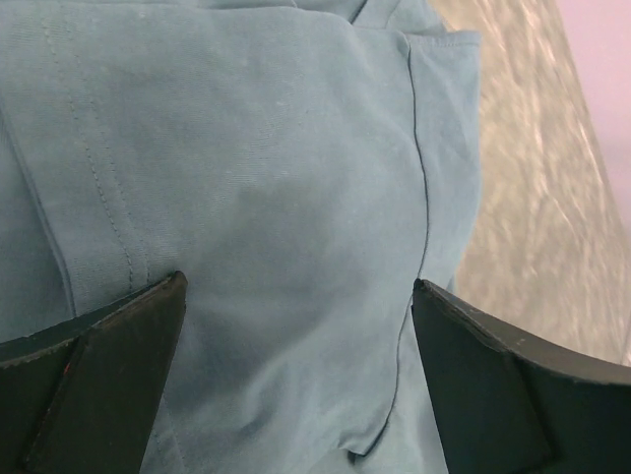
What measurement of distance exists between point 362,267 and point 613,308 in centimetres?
47.8

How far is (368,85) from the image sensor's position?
235 millimetres

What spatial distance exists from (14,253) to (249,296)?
8.7cm

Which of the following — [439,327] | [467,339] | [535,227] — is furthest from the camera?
[535,227]

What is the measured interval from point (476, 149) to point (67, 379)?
30.2cm

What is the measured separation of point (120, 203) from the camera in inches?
5.62

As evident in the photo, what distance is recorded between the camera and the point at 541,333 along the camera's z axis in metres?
0.369

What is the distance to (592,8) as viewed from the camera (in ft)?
1.443

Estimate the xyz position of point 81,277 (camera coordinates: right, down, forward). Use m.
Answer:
(-0.078, 0.013, 0.131)

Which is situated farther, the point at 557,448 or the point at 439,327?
the point at 439,327

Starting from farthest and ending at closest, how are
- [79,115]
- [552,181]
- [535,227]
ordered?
[552,181] → [535,227] → [79,115]

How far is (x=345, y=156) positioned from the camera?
0.712 ft

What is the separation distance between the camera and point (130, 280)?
0.142 meters

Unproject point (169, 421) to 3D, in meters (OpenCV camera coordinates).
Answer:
(-0.055, 0.069, 0.147)

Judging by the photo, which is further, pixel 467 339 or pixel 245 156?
pixel 245 156

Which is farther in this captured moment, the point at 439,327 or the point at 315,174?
the point at 315,174

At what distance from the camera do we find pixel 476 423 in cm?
9.0

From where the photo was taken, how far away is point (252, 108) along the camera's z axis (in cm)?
18.1

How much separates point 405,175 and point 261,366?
0.147 metres

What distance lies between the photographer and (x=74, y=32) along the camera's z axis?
138mm

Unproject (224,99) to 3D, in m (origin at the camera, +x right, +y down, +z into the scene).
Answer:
(-0.040, -0.060, 0.172)

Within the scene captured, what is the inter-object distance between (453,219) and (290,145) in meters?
0.144

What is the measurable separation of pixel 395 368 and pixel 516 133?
0.803 feet
